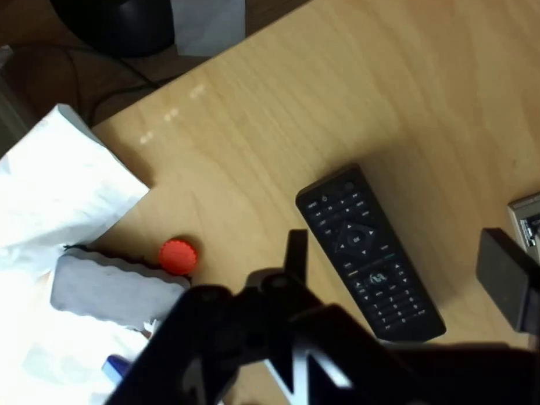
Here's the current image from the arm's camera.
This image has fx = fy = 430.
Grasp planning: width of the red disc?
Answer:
about 0.033 m
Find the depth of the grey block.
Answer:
about 0.349 m
